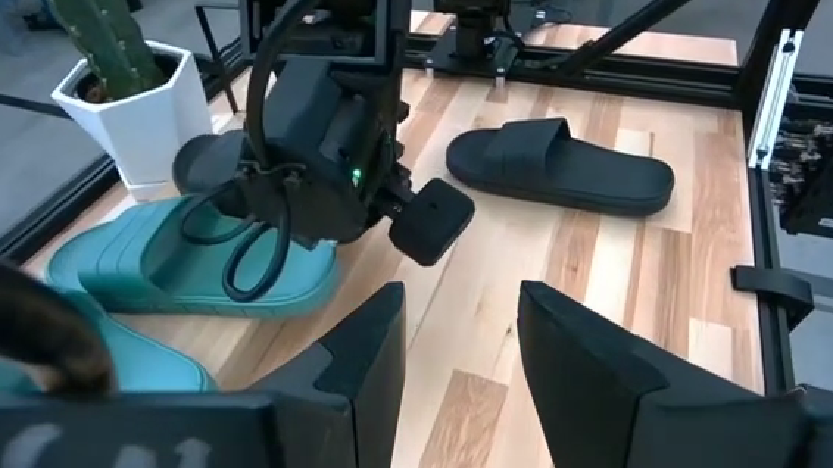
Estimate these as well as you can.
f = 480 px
### Which way, left or right in the image, would the black rubber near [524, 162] be shoved if the inner teal slide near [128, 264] were pushed straight into it?
1) right
2) left
1)

### Tapping the inner teal slide on its right edge sends it which way, toward the centre or away from the centre of the image?
1) away from the centre
2) toward the centre
1)

### Reading the picture as a north-up map, is the inner teal slide further north than the black rubber?
1) no
2) yes
1)

